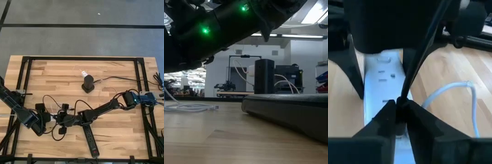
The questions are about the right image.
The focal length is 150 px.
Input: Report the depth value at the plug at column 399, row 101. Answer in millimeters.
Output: 105 mm
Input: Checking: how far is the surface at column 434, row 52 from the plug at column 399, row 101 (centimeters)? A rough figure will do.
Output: 24 cm
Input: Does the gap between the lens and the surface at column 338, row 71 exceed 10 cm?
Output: yes
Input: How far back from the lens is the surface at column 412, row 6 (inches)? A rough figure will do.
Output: 3 in
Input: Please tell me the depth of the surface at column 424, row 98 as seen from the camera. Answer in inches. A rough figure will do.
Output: 9 in
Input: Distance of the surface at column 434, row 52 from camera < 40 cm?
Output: yes
